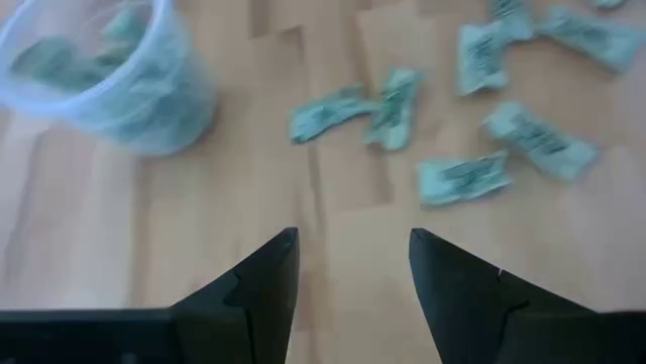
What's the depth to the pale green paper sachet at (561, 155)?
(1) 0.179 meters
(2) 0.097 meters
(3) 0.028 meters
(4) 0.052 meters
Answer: 1
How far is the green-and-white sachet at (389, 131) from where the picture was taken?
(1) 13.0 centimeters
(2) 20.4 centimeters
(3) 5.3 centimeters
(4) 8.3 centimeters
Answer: 2
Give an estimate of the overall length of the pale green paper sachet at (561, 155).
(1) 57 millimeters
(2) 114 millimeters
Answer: 1
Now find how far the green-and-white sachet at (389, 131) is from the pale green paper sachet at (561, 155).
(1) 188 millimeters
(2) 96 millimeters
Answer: 2
